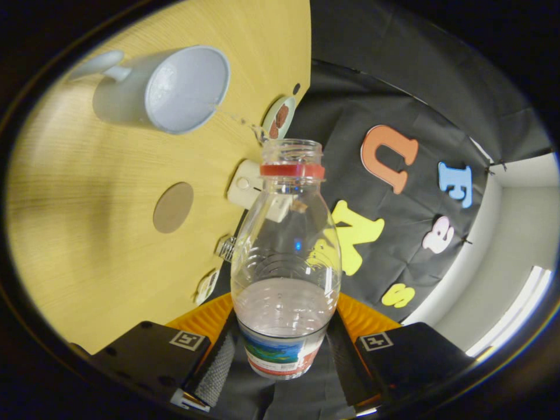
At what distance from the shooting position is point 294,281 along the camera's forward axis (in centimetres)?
8.4

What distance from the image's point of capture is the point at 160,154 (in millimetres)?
201

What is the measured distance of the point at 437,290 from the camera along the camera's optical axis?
0.907m

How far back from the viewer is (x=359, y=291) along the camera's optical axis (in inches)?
34.68

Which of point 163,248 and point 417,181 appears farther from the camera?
point 417,181

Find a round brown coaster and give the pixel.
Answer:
(174, 207)

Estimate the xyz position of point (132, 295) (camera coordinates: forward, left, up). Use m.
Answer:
(0.214, 0.249, -0.159)

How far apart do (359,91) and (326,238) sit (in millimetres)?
940

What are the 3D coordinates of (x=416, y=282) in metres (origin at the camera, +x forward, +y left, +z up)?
(0.876, -0.846, -0.501)

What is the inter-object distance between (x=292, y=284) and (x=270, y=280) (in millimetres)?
10

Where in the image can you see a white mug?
[167,87]

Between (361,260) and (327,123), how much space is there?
737mm

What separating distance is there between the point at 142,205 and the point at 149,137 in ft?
0.333

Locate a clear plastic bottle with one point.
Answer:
(285, 256)

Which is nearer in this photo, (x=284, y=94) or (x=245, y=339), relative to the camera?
(x=245, y=339)

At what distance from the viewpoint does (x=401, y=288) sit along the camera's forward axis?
2.898ft

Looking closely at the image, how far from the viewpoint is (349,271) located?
0.850m

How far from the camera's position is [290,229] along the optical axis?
86 mm

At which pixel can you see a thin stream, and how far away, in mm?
(238, 119), 359 mm

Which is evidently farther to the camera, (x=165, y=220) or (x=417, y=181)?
(x=417, y=181)

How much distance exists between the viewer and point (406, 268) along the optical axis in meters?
0.854

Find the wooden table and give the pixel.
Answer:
(97,244)
